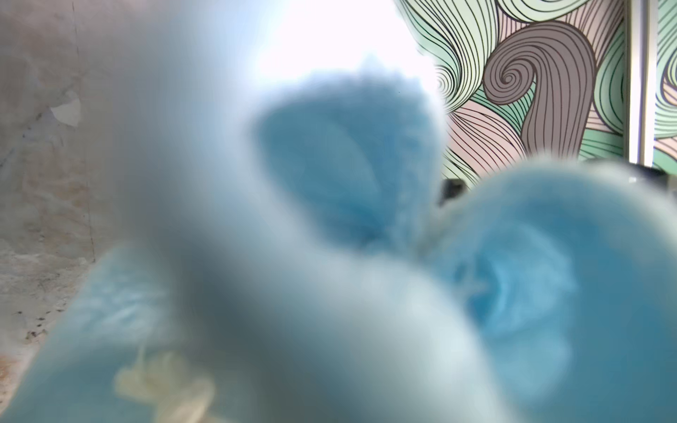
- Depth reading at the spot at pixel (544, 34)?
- 46.4 centimeters.
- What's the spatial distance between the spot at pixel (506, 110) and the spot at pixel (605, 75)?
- 15.4 centimeters.
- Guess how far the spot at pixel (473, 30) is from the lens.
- 51.1 centimeters.
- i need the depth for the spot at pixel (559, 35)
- 45.6 centimeters.
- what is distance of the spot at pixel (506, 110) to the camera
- 55.5 centimeters.
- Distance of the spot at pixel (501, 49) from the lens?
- 50.5 centimeters.
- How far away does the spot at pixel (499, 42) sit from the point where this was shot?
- 50.0 centimeters.
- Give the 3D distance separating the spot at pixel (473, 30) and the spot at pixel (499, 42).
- 5.9 centimeters.
